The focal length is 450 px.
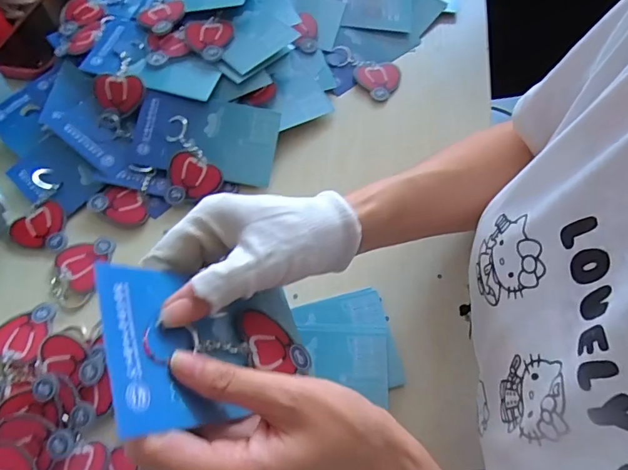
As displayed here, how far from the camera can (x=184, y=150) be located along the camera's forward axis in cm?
43.6

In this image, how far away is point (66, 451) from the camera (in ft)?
1.051

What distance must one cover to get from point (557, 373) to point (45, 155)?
1.556 ft

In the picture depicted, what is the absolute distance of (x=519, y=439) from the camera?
9.26 inches

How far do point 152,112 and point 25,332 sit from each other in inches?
8.92

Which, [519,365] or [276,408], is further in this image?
[519,365]

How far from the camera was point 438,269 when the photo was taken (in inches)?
15.78

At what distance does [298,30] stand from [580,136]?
0.352m

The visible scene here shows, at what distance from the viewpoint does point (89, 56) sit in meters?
0.465

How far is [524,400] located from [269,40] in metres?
0.407

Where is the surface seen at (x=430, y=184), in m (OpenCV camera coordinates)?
(0.081, -0.035, 0.313)

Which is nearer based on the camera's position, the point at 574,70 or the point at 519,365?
the point at 519,365

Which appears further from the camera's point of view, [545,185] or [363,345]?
[363,345]

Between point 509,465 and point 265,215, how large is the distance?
0.617 ft

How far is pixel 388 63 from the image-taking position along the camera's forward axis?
0.529 meters

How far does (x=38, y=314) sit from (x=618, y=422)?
1.333ft

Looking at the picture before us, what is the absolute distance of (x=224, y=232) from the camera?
0.822ft

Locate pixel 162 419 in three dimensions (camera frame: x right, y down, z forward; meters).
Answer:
(-0.065, 0.080, 0.195)

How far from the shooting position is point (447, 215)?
32.6cm

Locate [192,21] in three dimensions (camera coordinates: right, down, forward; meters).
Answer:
(-0.130, -0.229, 0.484)

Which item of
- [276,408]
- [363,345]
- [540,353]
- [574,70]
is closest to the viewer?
[276,408]

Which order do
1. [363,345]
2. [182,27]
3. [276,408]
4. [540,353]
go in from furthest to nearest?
[182,27], [363,345], [540,353], [276,408]

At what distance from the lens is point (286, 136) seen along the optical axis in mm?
469
